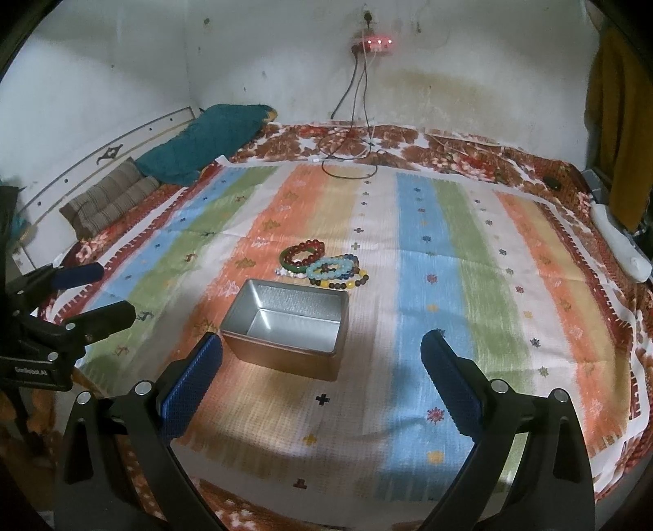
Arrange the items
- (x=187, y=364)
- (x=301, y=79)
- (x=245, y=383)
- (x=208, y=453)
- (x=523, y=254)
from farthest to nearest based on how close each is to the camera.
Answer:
(x=301, y=79) > (x=523, y=254) > (x=245, y=383) > (x=208, y=453) > (x=187, y=364)

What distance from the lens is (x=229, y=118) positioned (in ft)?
2.97

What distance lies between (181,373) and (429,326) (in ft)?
1.08

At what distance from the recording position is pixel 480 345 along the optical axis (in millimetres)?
300

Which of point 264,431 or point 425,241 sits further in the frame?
point 425,241

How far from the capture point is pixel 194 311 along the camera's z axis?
35.9cm

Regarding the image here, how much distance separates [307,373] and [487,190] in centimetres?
76.0

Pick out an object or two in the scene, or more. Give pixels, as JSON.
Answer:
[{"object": "dark-and-yellow bracelet", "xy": [347, 282]}, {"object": "red bracelet", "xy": [304, 251]}, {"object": "small white strand", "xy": [292, 273]}, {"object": "pale blue bracelet", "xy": [331, 267]}]

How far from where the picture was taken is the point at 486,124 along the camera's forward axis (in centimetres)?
79.4

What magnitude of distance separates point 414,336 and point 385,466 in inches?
7.03

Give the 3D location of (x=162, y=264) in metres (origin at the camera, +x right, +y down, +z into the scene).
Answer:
(-0.348, -0.007, 0.453)

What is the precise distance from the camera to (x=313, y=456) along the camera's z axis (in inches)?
8.15

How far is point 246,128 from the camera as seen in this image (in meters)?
0.94

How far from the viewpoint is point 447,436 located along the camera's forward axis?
21.2 cm

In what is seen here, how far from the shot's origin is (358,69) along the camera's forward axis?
0.80 meters

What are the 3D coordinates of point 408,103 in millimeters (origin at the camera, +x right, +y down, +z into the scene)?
(352, -696, 857)

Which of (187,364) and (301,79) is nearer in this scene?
(187,364)

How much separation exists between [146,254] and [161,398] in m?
0.56
